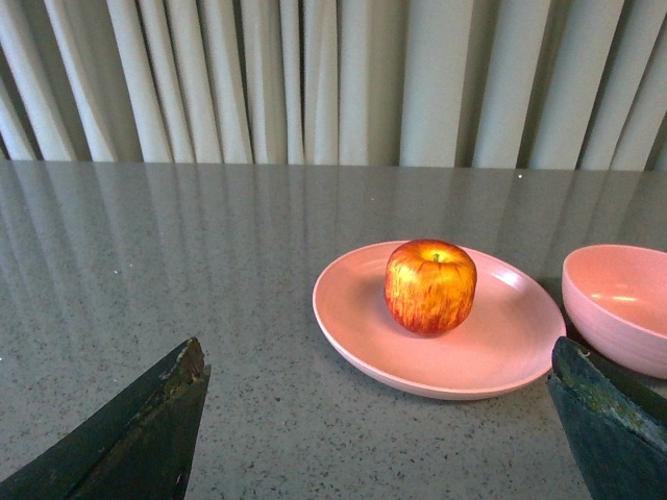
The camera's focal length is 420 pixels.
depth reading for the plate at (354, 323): 0.34 m
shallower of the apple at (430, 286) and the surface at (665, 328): the apple at (430, 286)
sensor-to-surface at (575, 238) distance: 0.50 m
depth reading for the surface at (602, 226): 0.53 m
